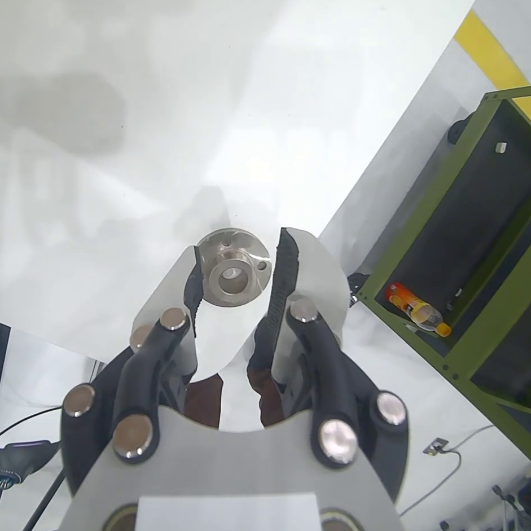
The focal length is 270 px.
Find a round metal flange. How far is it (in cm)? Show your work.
Position in the image: (235, 259)
Edge pixels: (232, 228), (239, 305)
Span in pixels = √((239 − 232)² + (305 − 228)²) = 77 px
Actual span ≈ 5.0 cm
Depth = focal length × actual span ÷ span in pixels = 270 × 5.0 ÷ 77 = 17.5 cm
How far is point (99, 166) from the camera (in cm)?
15.8
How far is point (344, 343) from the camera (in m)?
1.027
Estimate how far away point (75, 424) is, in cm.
6.3
